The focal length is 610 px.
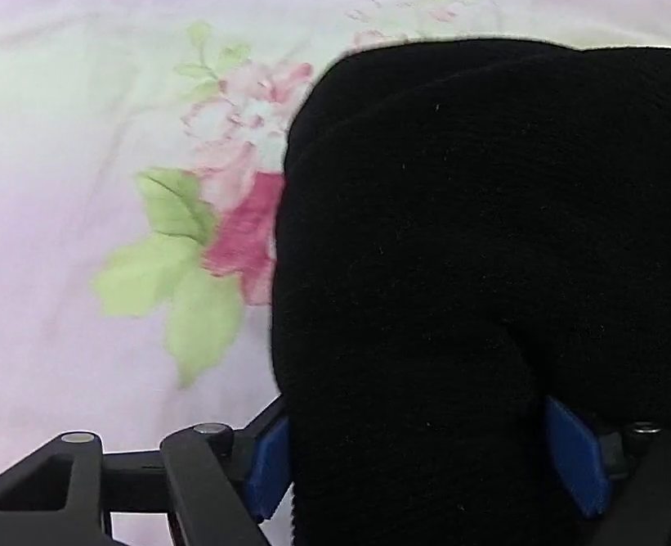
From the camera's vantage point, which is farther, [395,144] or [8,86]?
[8,86]

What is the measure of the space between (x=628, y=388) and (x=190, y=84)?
238 mm

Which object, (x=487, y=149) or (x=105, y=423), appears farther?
(x=105, y=423)

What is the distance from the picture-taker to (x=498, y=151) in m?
0.144

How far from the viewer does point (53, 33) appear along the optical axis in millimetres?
310

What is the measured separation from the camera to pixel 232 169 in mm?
255

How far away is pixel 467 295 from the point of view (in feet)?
0.438

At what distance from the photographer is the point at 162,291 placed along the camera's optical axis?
230mm

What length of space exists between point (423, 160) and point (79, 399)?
155 mm

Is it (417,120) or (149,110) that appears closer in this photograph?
(417,120)

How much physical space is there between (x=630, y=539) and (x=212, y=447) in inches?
2.77

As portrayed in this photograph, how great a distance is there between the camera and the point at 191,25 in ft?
0.991

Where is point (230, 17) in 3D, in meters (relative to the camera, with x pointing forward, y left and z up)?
(0.303, 0.059, 0.134)

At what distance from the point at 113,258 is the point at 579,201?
18.1 cm

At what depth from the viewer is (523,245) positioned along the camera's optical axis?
0.137 meters

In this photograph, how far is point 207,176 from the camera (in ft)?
0.833

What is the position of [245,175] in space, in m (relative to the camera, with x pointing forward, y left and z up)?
(0.253, 0.038, 0.040)
